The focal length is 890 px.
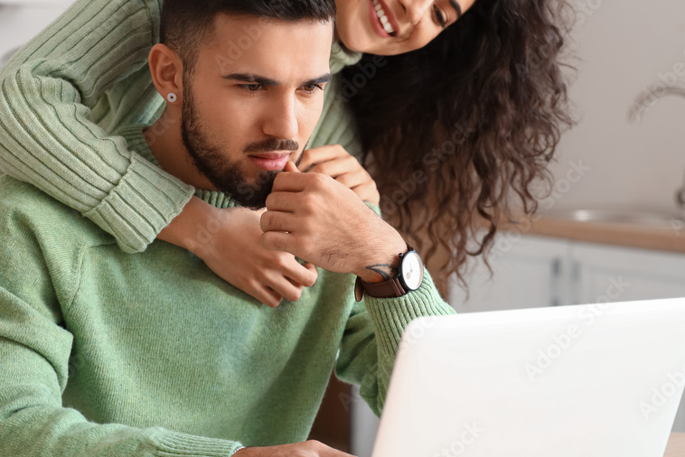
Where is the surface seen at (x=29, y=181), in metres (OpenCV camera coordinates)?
(-0.37, -0.05, 1.04)

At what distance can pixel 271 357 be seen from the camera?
3.90ft

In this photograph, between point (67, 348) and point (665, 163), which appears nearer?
point (67, 348)

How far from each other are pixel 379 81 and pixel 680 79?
1.77 m

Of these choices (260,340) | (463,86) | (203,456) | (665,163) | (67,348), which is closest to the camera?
(203,456)

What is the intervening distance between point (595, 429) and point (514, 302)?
7.06ft

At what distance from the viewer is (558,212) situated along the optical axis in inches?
125

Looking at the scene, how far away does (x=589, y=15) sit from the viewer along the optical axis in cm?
331

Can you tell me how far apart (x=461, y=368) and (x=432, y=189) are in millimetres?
1014

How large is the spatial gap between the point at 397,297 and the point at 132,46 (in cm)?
49

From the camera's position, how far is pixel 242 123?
1.04 meters

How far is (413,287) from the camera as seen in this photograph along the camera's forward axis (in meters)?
1.03

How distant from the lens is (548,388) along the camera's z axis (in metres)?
0.71

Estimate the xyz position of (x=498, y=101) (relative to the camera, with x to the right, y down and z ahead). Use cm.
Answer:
(28, -22, 157)

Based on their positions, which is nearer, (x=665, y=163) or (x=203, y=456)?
(x=203, y=456)

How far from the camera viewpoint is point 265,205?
1109 millimetres

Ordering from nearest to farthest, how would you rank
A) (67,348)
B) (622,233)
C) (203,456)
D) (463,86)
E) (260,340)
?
(203,456)
(67,348)
(260,340)
(463,86)
(622,233)

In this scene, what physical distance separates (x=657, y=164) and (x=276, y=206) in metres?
2.37

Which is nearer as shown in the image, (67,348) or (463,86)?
(67,348)

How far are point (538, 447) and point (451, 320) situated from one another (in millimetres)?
156

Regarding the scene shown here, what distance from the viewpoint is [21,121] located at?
105 centimetres

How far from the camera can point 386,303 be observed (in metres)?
1.04

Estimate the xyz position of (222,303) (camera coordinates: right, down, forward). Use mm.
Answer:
(-153, 95, 1134)
